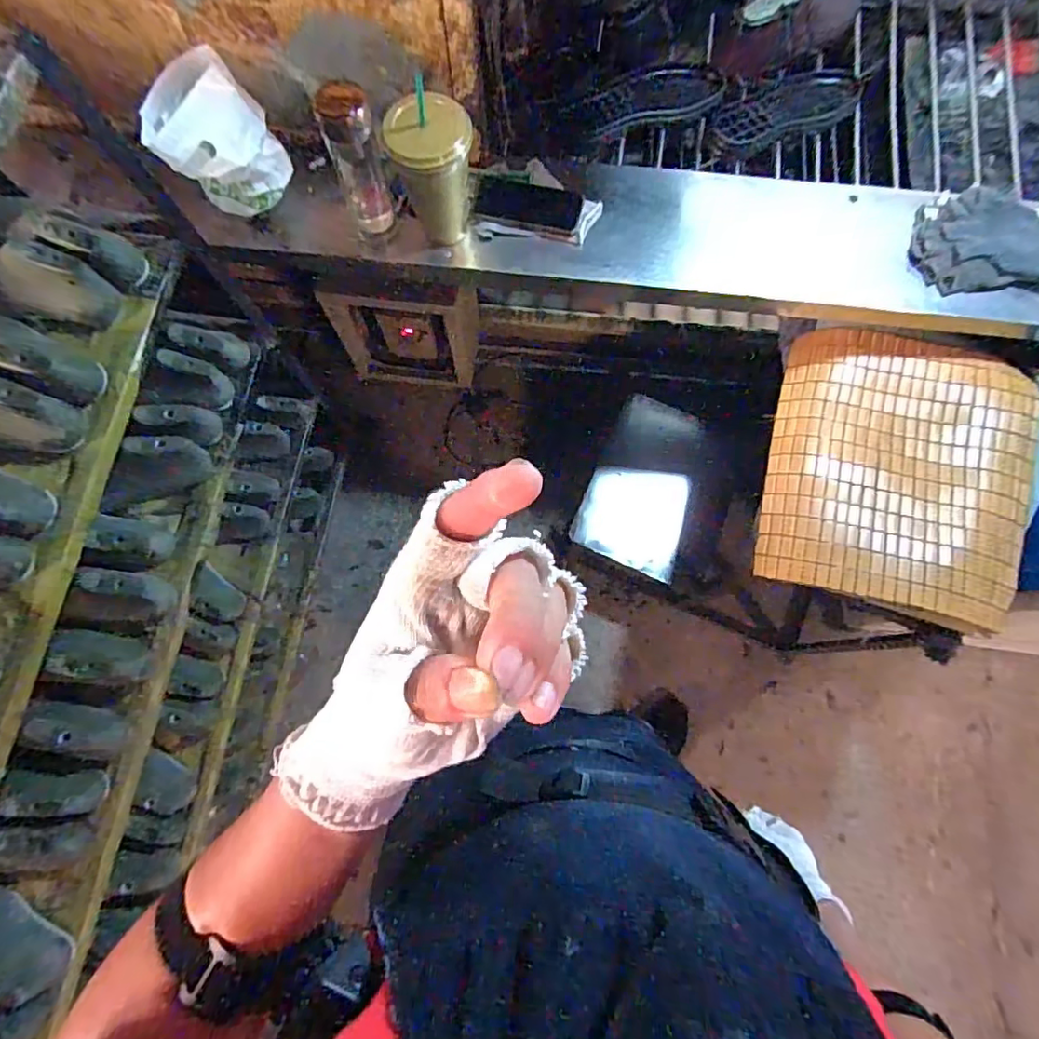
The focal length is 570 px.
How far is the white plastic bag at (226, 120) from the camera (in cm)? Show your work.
Endpoints: (160, 73), (272, 209)
Actual size ≈ 24.9 cm
Size in pixels = √((272 - 160)² + (209 - 73)²) = 176 px
Depth = focal length · actual size / size in pixels = 570 · 24.9 / 176 = 80.6 cm
